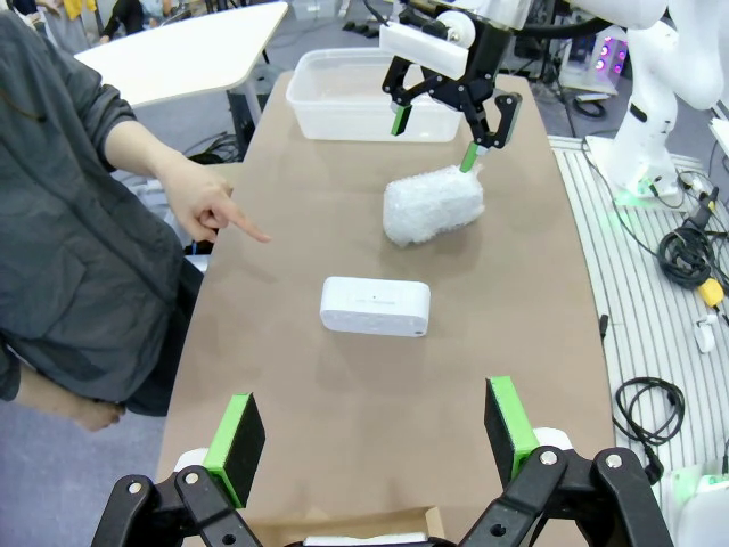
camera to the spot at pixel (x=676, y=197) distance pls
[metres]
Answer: Depth: 0.810 metres.
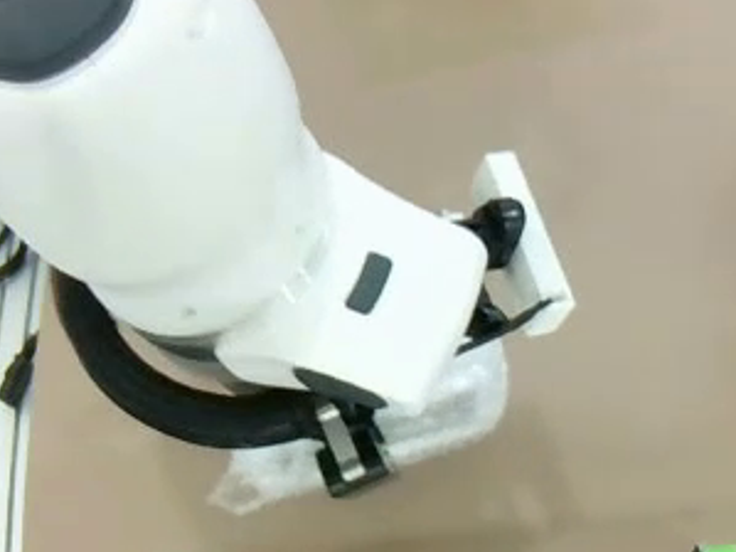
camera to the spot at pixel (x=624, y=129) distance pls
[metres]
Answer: Depth: 0.642 metres.
